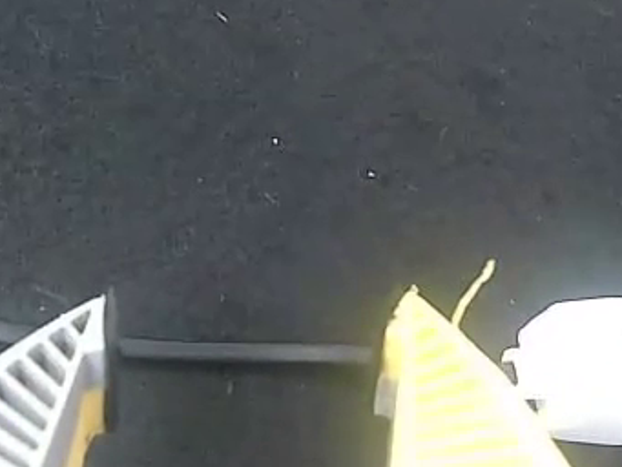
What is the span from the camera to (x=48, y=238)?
0.636 feet

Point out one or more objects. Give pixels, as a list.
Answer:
- black cable (230, 351)

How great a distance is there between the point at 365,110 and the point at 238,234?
5.8 cm

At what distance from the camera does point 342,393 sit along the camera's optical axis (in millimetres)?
197

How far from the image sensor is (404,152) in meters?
0.236

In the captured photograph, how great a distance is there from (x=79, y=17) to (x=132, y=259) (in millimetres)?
79

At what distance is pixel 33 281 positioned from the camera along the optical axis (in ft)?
0.616

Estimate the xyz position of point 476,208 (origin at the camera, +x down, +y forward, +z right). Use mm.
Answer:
(-7, 234, 44)

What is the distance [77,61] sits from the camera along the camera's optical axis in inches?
8.71

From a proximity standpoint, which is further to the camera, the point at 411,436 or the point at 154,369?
the point at 154,369

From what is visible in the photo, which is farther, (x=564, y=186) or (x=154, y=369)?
(x=564, y=186)

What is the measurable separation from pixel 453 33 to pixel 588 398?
0.122 m

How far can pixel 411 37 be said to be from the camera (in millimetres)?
259

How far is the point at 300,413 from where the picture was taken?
0.629 feet

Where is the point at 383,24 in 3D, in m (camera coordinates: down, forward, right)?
(-0.064, 0.258, 0.022)

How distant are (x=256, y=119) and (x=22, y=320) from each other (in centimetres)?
8.5

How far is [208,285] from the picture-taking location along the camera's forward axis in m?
0.200
